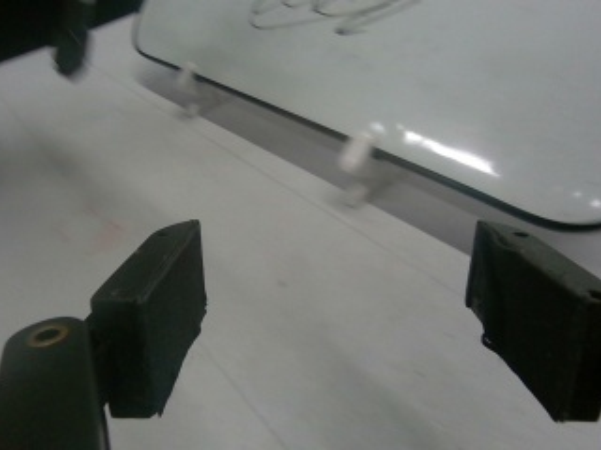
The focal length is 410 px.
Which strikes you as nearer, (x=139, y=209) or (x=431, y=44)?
(x=431, y=44)

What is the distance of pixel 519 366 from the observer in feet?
0.271

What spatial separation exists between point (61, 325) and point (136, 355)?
0.013 metres

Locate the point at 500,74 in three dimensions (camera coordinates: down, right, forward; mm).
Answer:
(-65, 86, 174)

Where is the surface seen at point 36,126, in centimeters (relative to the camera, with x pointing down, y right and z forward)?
(-8.6, -22.9, 35.1)

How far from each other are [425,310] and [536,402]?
5.0cm

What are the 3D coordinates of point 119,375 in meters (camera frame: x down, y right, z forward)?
(0.025, -0.030, 0.066)

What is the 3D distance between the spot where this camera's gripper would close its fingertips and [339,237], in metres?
0.097

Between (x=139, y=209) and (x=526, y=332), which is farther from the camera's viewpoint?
(x=139, y=209)

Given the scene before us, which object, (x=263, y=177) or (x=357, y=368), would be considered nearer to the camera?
(x=357, y=368)

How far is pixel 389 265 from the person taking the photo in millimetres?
191

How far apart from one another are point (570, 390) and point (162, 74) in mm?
404

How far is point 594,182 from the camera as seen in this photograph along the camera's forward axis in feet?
0.487

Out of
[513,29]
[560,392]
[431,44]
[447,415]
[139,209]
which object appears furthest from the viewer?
[139,209]

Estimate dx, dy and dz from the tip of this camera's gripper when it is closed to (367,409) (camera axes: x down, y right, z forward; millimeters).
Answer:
(61, 16, 35)

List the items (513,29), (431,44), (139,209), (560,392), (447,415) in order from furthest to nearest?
(139,209)
(431,44)
(513,29)
(447,415)
(560,392)

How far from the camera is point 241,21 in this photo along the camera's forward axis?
0.282 m

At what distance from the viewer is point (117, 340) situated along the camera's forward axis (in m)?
0.065

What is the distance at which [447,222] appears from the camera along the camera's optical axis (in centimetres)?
20.3

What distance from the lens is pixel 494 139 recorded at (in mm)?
171

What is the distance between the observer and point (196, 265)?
9.1 centimetres

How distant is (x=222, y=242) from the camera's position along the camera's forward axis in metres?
0.219

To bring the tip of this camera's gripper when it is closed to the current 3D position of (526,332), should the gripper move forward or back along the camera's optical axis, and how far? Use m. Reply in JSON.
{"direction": "back", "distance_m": 0.032}

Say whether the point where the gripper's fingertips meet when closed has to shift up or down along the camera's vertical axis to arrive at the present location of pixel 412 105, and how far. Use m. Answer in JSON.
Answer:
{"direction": "up", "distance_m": 0.064}

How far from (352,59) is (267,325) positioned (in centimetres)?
14.7

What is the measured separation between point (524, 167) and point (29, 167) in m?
0.327

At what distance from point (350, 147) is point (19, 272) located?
0.637 ft
